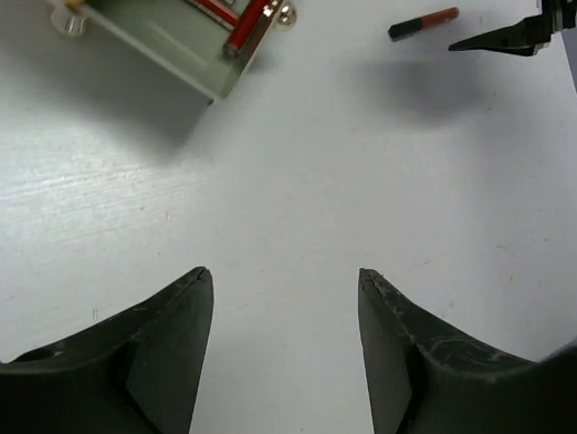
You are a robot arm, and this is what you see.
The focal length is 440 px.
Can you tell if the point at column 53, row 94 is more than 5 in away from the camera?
yes
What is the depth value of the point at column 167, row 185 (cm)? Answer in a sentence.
The point at column 167, row 185 sits 32.4 cm from the camera.
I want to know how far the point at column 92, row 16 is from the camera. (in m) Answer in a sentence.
The range from the camera to the point at column 92, row 16 is 0.224 m.
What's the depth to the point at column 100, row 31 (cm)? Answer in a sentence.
The camera sees the point at column 100, row 31 at a depth of 31.6 cm.
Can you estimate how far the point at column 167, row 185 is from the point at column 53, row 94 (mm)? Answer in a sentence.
The Euclidean distance from the point at column 53, row 94 to the point at column 167, row 185 measures 95 mm.
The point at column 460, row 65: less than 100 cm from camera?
yes
